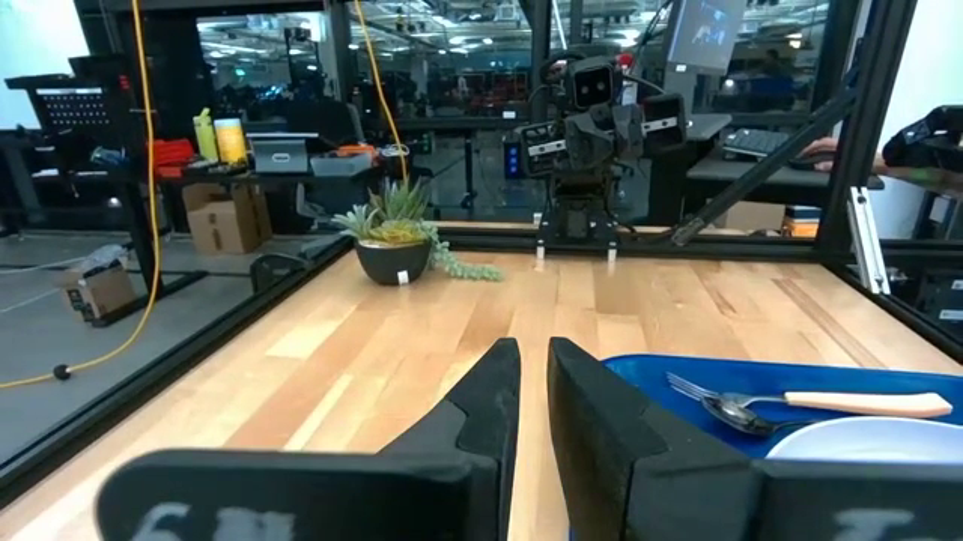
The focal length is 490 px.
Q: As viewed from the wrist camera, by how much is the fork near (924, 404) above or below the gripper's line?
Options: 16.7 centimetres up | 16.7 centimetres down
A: 16.7 centimetres down
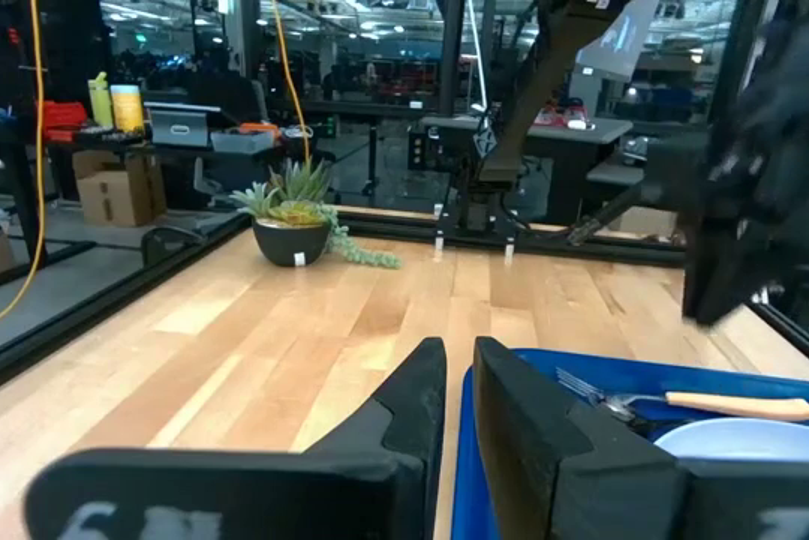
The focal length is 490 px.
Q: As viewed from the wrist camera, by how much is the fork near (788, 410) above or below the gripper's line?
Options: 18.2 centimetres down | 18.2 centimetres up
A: 18.2 centimetres down
